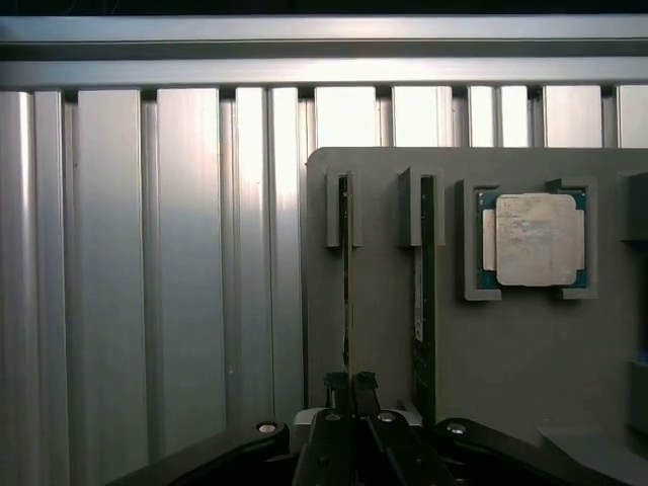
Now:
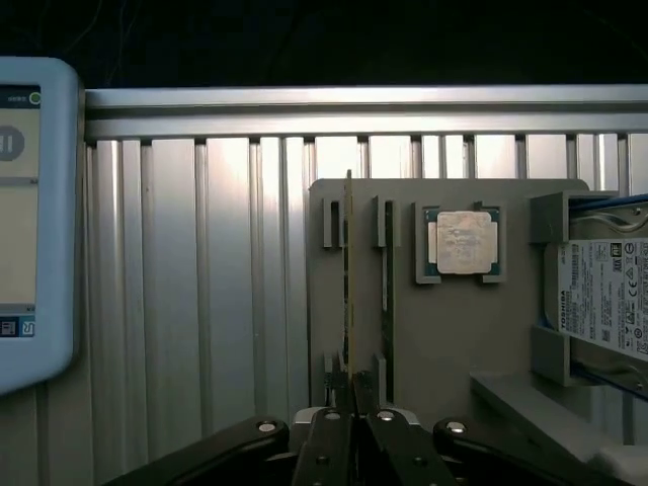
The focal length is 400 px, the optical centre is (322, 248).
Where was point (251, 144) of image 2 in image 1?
[223, 99]
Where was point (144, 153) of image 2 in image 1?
[68, 112]
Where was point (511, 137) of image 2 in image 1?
[596, 89]
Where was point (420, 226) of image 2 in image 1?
[471, 215]
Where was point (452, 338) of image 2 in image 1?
[514, 379]
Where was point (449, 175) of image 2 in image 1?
[506, 144]
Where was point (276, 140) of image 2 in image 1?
[259, 92]
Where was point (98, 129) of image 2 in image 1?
[1, 75]
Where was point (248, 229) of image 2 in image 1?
[218, 221]
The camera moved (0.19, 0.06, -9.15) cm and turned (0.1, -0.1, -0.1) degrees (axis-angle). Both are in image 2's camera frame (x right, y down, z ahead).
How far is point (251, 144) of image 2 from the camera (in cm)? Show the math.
Same point in image 1: (223, 99)
Lens distortion: small
Corrected for the turn = (223, 99) rotated by (-0.1, 0.1, 0.1) degrees = (224, 100)
Shift in y = 100 - 144 = -44 px
Pixels from centre = 100 - 248 = -148 px
Depth = (focal length · move down - pixels from centre · move ahead) / shift = (400 · 0.06 - (-148) · (-9.15)) / (-44) = (24 - 1354.2) / (-44) = -1330.2 / (-44) = 30.2 cm
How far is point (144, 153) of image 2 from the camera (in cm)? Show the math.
Same point in image 1: (68, 112)
Lens distortion: small
Corrected for the turn = (68, 112) rotated by (-0.1, 0.1, 0.1) degrees = (69, 112)
Shift in x = 69 - 144 = -75 px
Pixels from centre = 69 - 322 = -253 px
Depth = (focal length · move right - pixels from centre · move ahead) / shift = (400 · 0.19 - (-253) · (-9.15)) / (-75) = (76 - 2314.95) / (-75) = -2238.95 / (-75) = 29.9 cm
